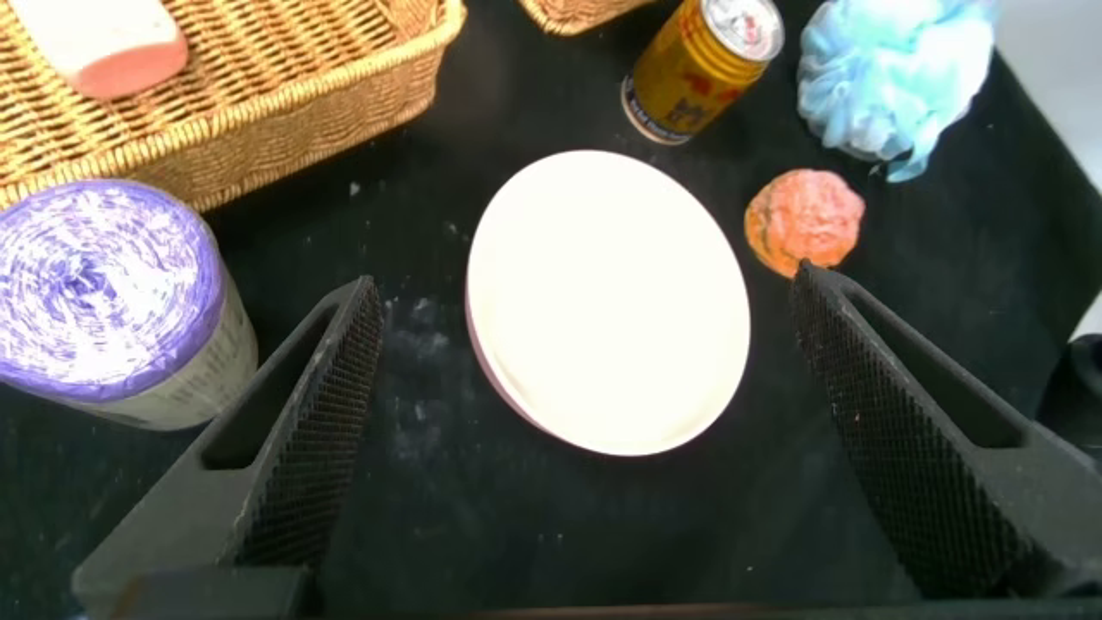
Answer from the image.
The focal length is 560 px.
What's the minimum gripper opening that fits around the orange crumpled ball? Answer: 0.073 m
